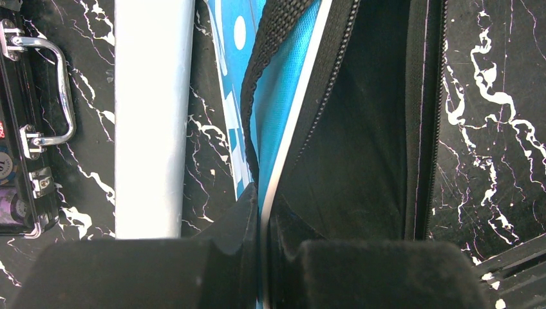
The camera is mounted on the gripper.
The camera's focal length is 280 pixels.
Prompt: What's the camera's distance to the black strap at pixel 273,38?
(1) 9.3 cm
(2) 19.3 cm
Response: 1

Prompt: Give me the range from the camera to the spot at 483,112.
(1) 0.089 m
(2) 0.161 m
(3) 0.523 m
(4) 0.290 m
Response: 4

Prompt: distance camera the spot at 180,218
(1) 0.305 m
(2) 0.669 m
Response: 1

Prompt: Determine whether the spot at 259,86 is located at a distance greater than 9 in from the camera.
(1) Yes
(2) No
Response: 2

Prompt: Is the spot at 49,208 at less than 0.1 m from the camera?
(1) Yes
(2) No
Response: 2

